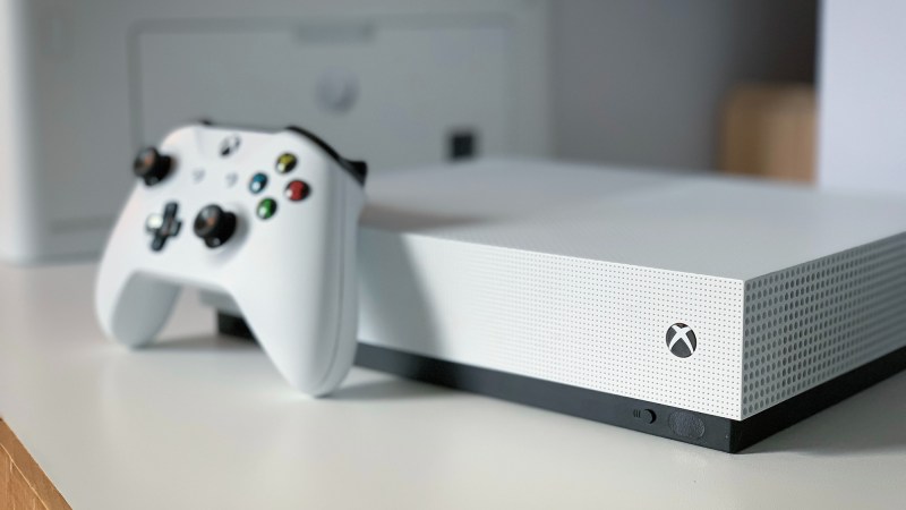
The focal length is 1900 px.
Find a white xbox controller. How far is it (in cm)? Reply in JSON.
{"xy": [242, 245], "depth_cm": 103.6}
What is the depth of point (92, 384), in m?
1.071
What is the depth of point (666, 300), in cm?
94.1
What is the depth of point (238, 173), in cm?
105.7
